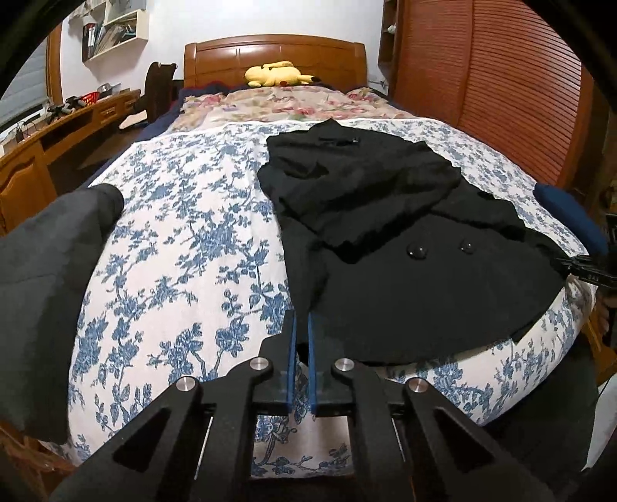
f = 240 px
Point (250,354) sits 15.3 cm from the camera.
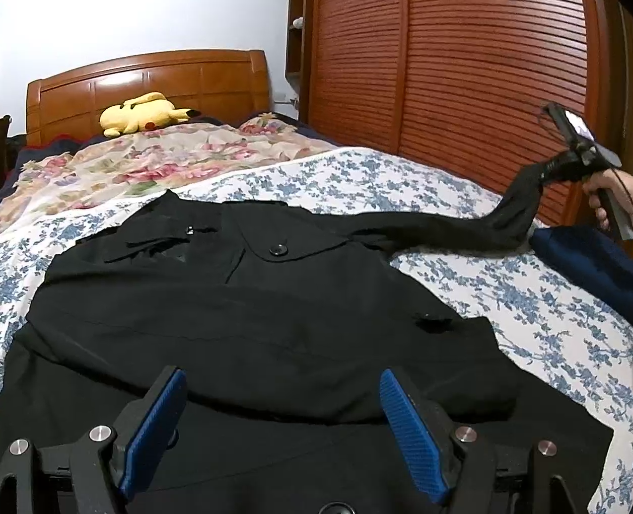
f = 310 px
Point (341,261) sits 38.5 cm from the camera.
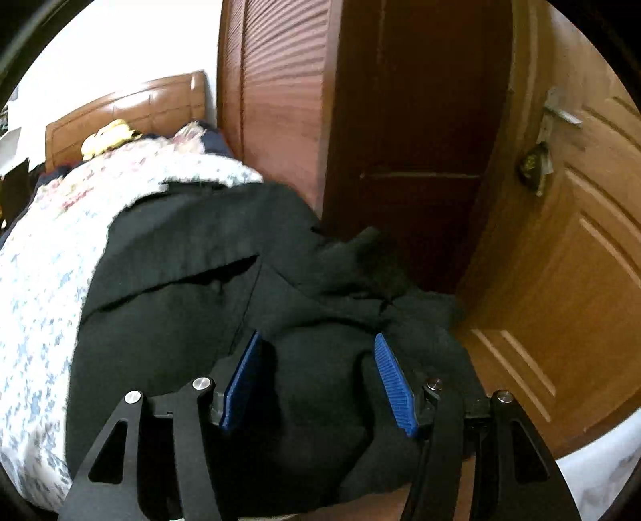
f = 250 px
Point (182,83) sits 129.8 cm from the camera.
